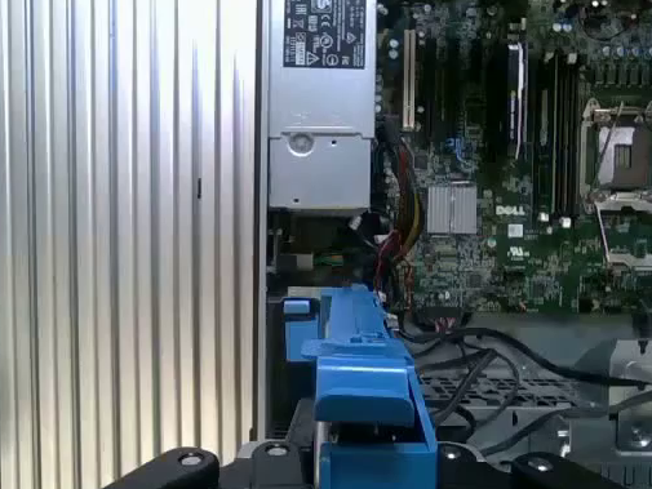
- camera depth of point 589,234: 19 in
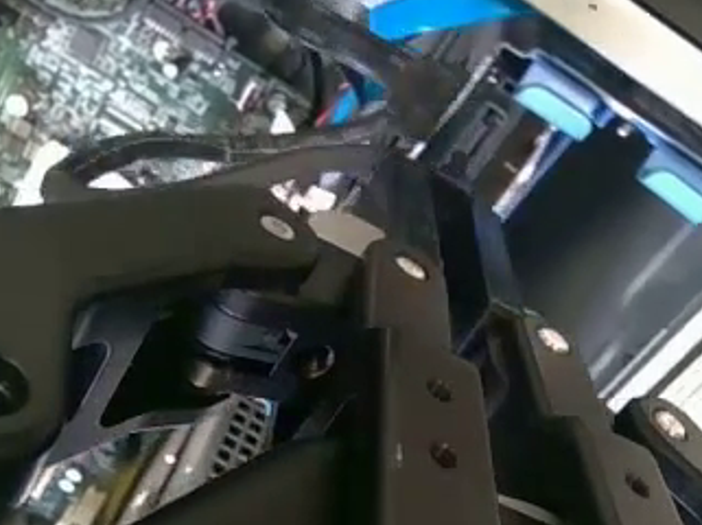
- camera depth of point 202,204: 4 in
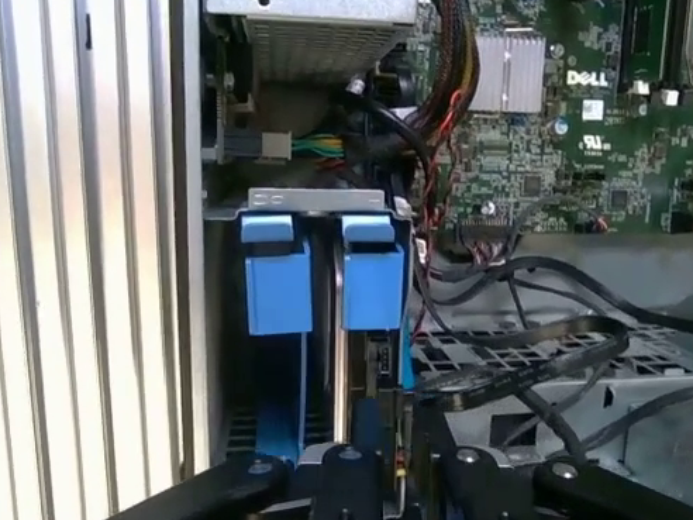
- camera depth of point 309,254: 7 in
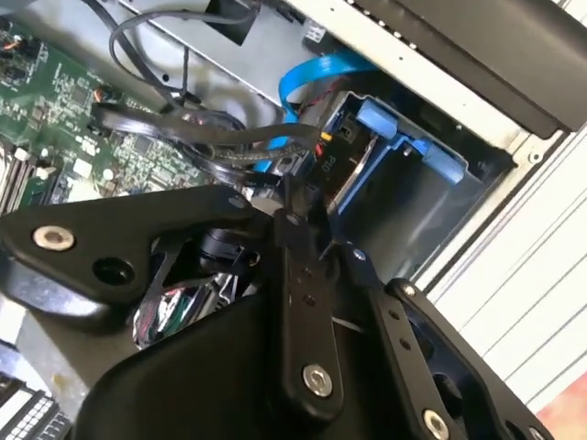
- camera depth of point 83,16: 11 in
